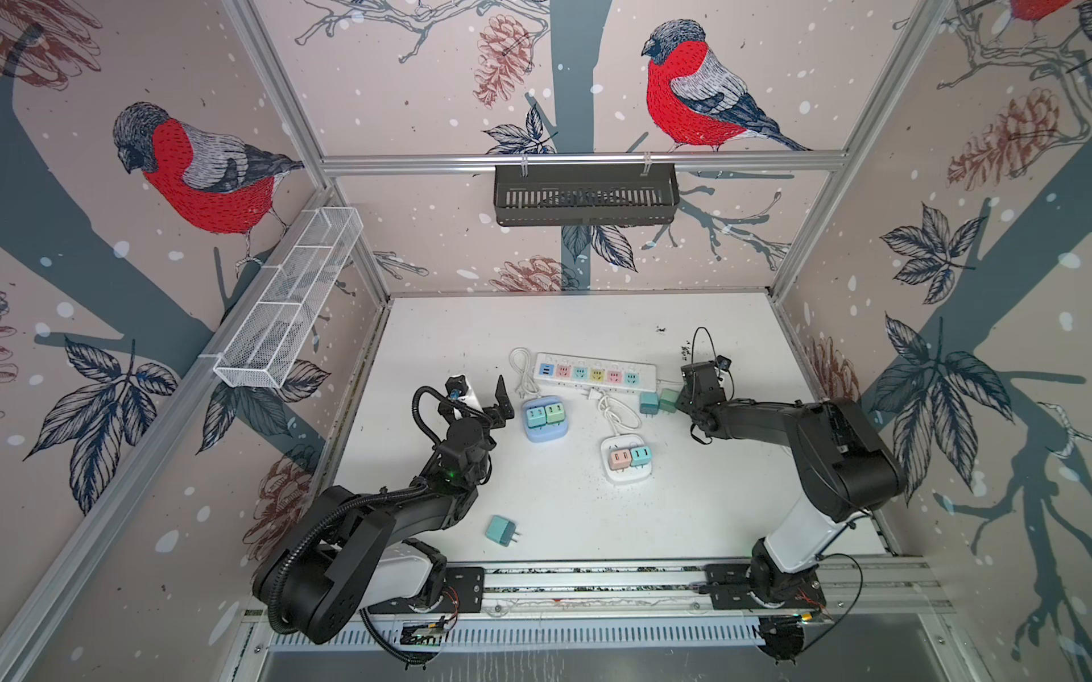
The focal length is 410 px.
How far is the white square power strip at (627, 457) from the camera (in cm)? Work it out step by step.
Real size ~ 10.6 cm
Endpoints: (627, 432), (627, 482)
Size in pixels = 482 - 432 = 50 px
Distance from the camera = focal length * real size / size in pixels = 410 * 10.6 / 50 = 86.9 cm
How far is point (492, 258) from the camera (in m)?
1.187
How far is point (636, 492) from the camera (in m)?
0.865
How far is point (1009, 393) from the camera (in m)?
0.602
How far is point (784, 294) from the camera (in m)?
1.247
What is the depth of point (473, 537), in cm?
81.4
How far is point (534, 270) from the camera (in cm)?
122.7
